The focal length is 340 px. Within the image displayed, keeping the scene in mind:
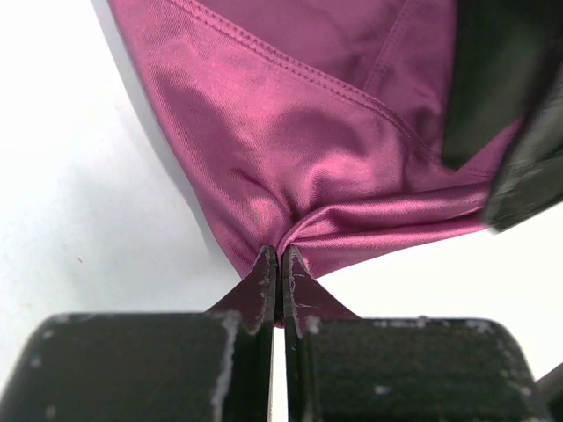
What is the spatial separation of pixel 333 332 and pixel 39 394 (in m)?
0.03

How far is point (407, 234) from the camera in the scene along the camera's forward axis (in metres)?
0.18

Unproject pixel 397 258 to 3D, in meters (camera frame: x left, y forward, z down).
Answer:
(-0.064, 0.194, 0.026)

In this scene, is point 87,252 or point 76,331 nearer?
point 76,331

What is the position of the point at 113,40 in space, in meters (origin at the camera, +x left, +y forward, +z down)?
(0.080, 0.159, -0.081)

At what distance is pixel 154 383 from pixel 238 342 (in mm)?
11

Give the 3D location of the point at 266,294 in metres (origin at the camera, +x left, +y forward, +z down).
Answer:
(0.005, 0.092, 0.022)

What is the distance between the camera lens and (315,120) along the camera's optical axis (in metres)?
0.18

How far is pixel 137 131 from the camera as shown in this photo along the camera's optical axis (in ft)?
0.53

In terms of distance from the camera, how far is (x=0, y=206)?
5.65 inches

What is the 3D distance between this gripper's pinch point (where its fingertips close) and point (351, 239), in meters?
0.04

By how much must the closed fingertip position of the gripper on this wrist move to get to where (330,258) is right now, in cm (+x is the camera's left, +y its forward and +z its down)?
(-2.5, 2.7, 0.5)

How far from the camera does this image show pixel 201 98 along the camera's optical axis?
0.16 m

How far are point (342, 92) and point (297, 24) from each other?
0.141ft

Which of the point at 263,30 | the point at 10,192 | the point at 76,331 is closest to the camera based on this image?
the point at 76,331

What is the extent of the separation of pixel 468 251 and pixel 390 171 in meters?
0.07

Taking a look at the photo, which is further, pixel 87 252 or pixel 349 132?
pixel 349 132

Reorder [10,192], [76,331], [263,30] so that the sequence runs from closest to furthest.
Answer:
[76,331]
[10,192]
[263,30]

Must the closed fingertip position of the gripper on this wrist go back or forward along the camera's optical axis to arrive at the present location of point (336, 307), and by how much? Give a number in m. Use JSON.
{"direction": "back", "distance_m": 0.066}

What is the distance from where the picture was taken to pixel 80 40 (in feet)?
0.51

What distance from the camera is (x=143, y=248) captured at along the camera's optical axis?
0.519 feet

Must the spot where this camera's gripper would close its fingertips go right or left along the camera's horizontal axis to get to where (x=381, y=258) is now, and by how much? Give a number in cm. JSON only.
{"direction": "right", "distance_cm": 5.6}

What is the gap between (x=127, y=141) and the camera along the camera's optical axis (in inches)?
6.24

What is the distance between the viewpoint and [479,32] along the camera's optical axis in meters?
0.15

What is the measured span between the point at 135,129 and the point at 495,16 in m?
0.17

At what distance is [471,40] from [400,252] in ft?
0.36

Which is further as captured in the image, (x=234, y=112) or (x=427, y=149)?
(x=427, y=149)
